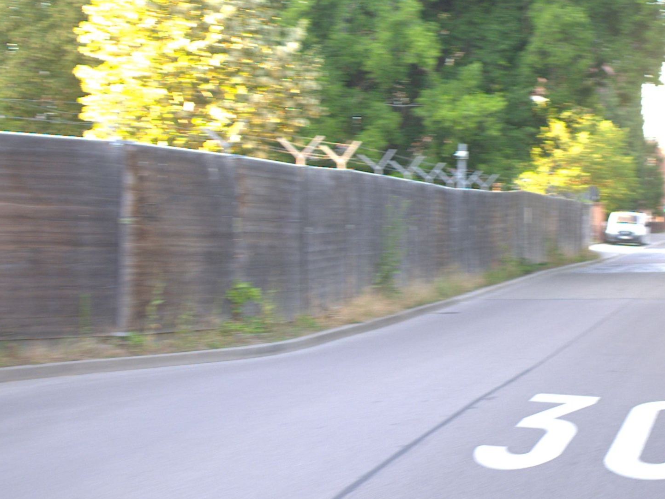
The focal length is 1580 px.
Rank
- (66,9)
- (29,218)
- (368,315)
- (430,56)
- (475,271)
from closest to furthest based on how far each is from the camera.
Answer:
(29,218) < (368,315) < (66,9) < (475,271) < (430,56)

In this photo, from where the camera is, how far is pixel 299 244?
68.0 feet

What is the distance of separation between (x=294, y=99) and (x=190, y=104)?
162 centimetres

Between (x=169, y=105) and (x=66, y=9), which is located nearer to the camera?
(x=169, y=105)

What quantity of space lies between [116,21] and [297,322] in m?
7.77

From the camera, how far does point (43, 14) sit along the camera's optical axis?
2948 cm

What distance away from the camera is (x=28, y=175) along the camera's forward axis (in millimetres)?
15826

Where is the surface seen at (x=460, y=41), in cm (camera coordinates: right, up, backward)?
(370, 598, -4573)

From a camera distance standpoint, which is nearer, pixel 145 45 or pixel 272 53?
pixel 272 53

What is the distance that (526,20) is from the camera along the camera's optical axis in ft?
137

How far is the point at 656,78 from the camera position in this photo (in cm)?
3990

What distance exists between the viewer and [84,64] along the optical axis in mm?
28515

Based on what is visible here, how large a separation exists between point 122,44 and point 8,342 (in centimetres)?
1069

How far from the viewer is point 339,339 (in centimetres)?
2041

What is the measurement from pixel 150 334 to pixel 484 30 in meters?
26.8

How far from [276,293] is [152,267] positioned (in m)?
2.90

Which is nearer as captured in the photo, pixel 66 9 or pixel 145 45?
pixel 145 45

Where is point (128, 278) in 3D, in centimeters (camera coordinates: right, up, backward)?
(-216, -30, -1678)

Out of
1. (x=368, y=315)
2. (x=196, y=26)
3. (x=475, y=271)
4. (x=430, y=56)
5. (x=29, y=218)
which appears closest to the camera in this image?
(x=29, y=218)

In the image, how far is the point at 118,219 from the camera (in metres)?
16.8

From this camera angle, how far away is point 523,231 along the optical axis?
134 ft

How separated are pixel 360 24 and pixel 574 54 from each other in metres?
5.39

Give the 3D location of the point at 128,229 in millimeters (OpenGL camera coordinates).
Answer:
(-2170, 213, -16816)
